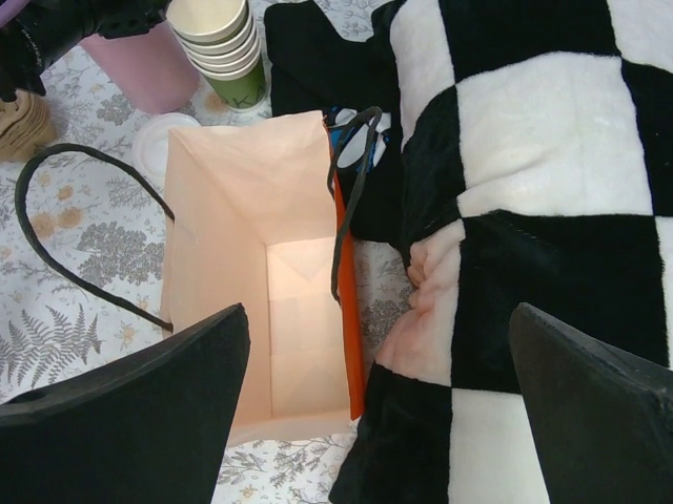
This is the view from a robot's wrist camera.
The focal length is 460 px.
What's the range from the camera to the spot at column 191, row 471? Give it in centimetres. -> 10.7 centimetres.
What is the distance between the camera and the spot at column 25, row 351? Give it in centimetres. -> 58.9 centimetres.
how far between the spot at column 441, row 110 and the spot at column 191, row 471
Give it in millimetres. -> 395 millimetres.
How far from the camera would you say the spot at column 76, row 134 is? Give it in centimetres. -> 67.4 centimetres.
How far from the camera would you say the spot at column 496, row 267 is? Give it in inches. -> 14.1 inches.
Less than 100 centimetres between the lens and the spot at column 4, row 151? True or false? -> True.
